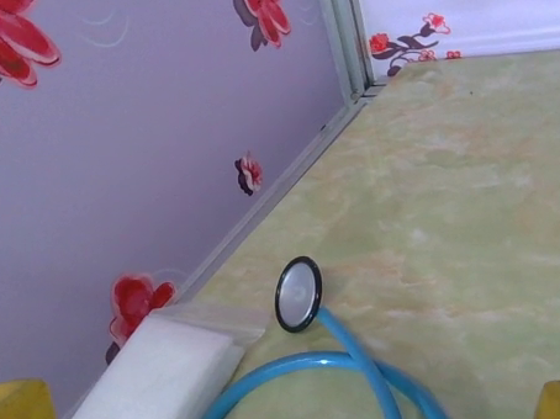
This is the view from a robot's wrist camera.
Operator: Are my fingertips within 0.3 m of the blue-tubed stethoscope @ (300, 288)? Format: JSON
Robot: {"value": true}
